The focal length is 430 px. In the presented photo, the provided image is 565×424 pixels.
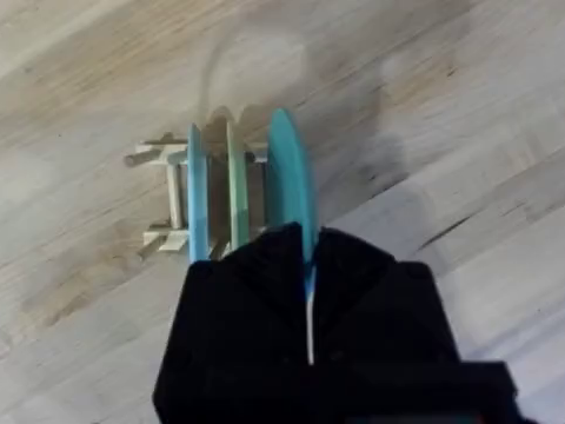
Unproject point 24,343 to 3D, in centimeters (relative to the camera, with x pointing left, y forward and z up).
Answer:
(21.7, 37.5, -11.0)

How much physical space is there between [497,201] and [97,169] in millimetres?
331

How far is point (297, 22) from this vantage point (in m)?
0.331

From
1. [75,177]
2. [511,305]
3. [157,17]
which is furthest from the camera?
[511,305]

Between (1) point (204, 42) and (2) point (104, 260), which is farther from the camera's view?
(2) point (104, 260)

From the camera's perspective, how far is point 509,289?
1.221 ft

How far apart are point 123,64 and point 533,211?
0.357m

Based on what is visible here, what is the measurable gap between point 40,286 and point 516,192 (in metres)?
0.406

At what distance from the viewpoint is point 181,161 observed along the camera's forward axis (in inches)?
13.15

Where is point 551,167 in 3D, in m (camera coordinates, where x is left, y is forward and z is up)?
(-0.228, 0.353, 0.037)

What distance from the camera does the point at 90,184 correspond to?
0.352 meters

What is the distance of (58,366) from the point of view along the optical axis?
37.9 cm

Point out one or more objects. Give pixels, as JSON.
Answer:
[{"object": "teal plate", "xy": [290, 177]}]

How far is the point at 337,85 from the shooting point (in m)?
0.340

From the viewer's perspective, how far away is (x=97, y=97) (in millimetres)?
339

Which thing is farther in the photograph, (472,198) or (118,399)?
(118,399)

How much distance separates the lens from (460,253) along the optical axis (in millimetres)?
366

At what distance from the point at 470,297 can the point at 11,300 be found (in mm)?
389
